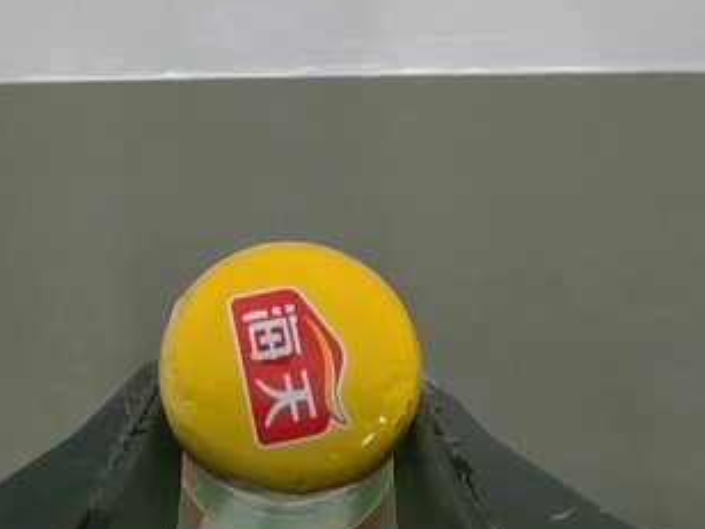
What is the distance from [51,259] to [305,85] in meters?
0.11

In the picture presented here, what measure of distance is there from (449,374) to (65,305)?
0.438ft

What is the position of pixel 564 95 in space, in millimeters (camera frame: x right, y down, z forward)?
(80, -65, 348)

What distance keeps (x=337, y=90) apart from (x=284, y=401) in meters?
0.25

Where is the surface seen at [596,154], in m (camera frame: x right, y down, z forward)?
(0.090, -0.041, 0.341)

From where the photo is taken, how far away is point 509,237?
0.33m

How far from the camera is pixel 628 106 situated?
349 millimetres

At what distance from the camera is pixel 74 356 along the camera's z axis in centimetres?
29.5

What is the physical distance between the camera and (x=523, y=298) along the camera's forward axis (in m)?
0.32

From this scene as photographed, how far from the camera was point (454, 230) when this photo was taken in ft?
1.07

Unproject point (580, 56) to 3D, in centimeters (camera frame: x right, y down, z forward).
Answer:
(8.5, -7.9, 34.4)

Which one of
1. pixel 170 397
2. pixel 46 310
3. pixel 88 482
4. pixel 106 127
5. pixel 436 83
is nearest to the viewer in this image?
pixel 88 482

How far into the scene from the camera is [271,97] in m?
0.34

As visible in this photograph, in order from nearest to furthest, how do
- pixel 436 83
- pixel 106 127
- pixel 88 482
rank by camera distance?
pixel 88 482 → pixel 106 127 → pixel 436 83

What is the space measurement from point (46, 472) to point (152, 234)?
0.731 feet

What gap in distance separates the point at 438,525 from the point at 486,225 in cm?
23.4

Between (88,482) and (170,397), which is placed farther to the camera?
(170,397)

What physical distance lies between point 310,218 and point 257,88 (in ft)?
0.18

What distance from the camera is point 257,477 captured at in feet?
0.35

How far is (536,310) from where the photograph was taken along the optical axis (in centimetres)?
31.8

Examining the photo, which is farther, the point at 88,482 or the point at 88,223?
the point at 88,223

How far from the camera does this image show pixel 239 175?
0.32 m

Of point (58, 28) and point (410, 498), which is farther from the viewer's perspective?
point (58, 28)
